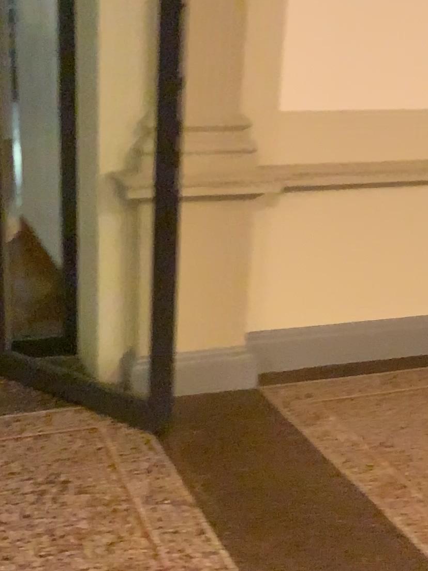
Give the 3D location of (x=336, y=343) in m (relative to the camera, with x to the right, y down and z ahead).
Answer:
(0.54, 0.26, 3.74)

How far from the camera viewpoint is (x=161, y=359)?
291 cm

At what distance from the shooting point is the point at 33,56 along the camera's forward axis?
4751 mm

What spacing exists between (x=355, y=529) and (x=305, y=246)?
1403mm

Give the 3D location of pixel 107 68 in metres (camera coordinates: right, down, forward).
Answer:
(-0.39, -0.79, 2.99)

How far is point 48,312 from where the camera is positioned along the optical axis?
4.10 metres

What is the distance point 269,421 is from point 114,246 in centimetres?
89

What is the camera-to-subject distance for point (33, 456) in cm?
279

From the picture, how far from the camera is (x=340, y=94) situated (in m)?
3.42

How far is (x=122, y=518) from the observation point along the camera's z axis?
2474 mm

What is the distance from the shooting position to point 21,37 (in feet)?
15.7

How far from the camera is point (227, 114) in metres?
3.21

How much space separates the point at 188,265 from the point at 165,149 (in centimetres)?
65

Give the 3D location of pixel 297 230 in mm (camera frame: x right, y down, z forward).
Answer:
(351, -231, 3538)

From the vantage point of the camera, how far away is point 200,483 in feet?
8.87
